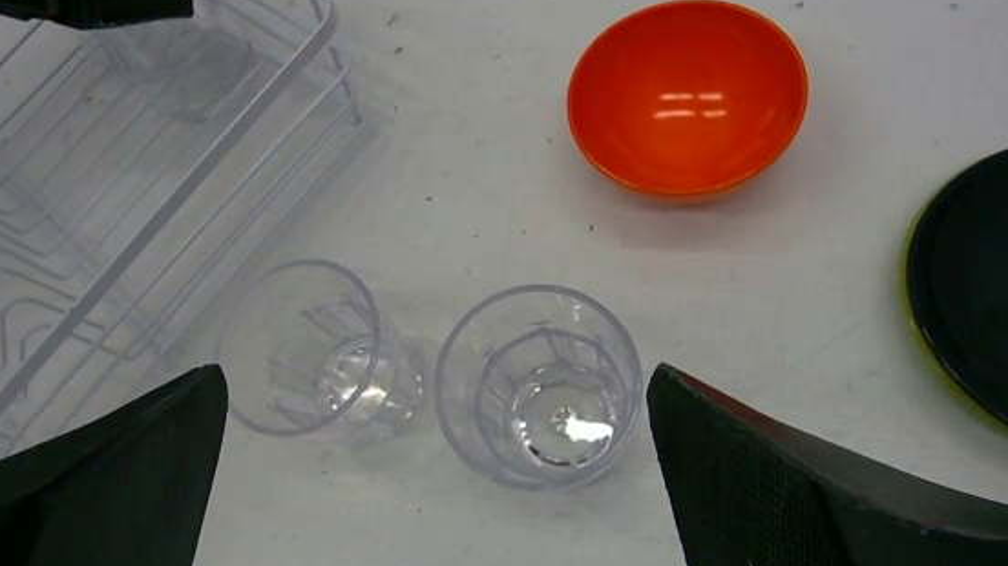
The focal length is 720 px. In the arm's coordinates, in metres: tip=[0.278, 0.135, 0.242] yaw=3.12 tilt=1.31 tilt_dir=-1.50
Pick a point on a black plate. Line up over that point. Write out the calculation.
Black plate: at (957, 252)
Going straight down, the gripper lands at: (581, 494)
Offset right in the picture ~ 0.175 m
Offset up in the picture ~ 0.094 m
Picture right, in the arm's axes = (cos(yaw), sin(yaw)) = (cos(3.12), sin(3.12)) = (-1.000, 0.022)
Picture up, in the arm's axes = (-sin(yaw), cos(yaw)) = (-0.022, -1.000)
Move = offset right * picture right + offset up * picture up = 0.175 * (-1.000, 0.022) + 0.094 * (-0.022, -1.000) = (-0.177, -0.090) m
Goal = tip + move = (0.278, 0.135) + (-0.177, -0.090) = (0.101, 0.045) m
Distance to move = sqrt((-0.177)**2 + (-0.090)**2) = 0.199 m
Lined up already (within 0.02 m)? 0.199 >= 0.02, so no
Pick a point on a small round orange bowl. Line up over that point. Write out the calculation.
Small round orange bowl: at (689, 94)
Going straight down, the gripper lands at: (581, 494)
Offset right in the picture ~ 0.075 m
Offset up in the picture ~ 0.197 m
Picture right, in the arm's axes = (cos(yaw), sin(yaw)) = (cos(3.12), sin(3.12)) = (-1.000, 0.022)
Picture up, in the arm's axes = (-sin(yaw), cos(yaw)) = (-0.022, -1.000)
Move = offset right * picture right + offset up * picture up = 0.075 * (-1.000, 0.022) + 0.197 * (-0.022, -1.000) = (-0.079, -0.195) m
Goal = tip + move = (0.278, 0.135) + (-0.079, -0.195) = (0.199, -0.060) m
Distance to move = sqrt((-0.079)**2 + (-0.195)**2) = 0.210 m
Lined up already (within 0.02 m)? 0.210 >= 0.02, so no
